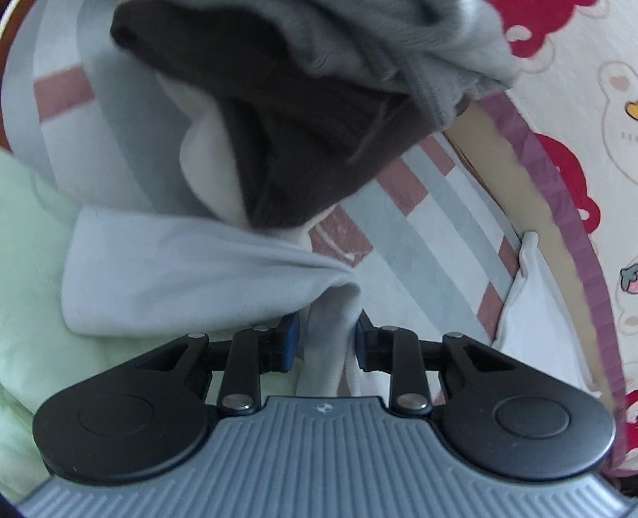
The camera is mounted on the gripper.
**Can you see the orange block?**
nope

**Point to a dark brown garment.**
<311, 132>

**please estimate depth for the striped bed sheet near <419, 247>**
11.1 inches

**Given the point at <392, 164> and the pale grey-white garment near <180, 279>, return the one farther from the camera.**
the point at <392, 164>

